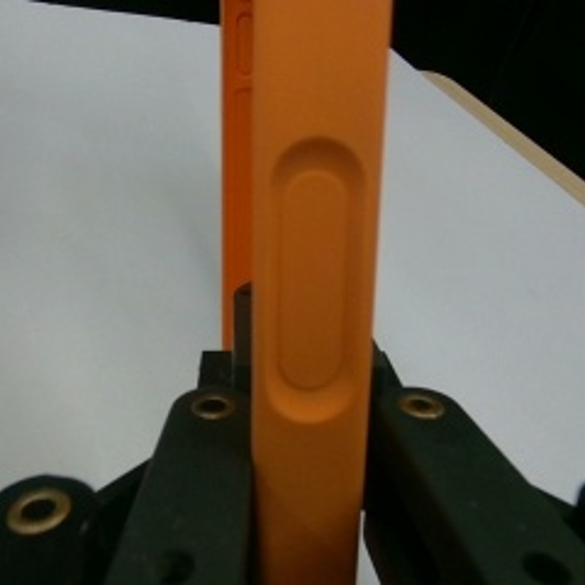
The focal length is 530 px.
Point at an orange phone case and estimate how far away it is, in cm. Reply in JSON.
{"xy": [320, 40], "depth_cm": 5.1}
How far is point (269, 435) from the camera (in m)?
0.062
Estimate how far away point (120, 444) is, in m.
0.183
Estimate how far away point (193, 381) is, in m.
0.209
